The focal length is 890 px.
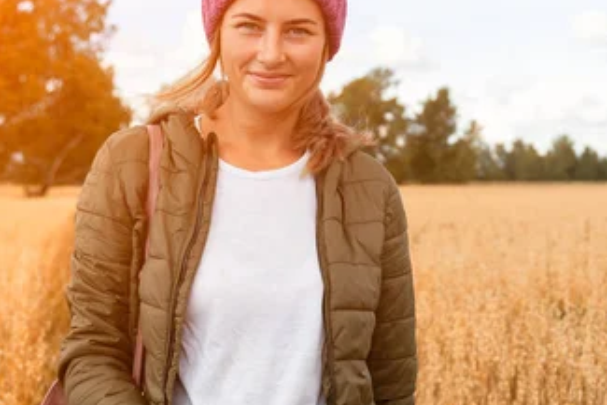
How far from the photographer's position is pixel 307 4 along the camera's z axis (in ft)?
6.25

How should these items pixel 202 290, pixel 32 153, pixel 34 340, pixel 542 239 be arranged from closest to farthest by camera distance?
pixel 202 290 < pixel 34 340 < pixel 542 239 < pixel 32 153

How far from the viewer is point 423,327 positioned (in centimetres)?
612

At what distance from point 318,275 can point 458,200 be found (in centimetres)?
2734

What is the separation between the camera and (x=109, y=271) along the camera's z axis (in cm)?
185

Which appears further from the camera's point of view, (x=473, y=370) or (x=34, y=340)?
(x=34, y=340)

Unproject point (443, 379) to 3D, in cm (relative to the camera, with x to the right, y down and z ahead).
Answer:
(75, 95, 472)

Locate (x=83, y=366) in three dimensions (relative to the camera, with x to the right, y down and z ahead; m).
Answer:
(-0.46, 0.34, 1.84)

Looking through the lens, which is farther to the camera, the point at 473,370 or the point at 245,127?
the point at 473,370

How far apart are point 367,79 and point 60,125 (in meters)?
32.7

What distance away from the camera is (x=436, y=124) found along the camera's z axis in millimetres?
73078

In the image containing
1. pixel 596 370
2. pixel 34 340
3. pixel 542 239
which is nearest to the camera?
pixel 596 370

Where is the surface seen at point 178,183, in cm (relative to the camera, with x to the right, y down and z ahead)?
(-26, -4, 188)

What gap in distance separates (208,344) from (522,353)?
371 cm

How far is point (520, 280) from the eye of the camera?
8096 millimetres

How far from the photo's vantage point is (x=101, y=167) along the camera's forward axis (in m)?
1.90

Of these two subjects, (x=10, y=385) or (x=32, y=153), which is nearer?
(x=10, y=385)

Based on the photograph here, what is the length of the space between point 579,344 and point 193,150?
154 inches

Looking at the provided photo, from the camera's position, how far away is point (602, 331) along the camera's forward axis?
6.16 metres

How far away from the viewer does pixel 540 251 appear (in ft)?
35.3

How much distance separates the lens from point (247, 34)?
1901 millimetres

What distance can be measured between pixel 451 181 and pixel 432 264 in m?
63.5

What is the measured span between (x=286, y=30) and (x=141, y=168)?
425 mm
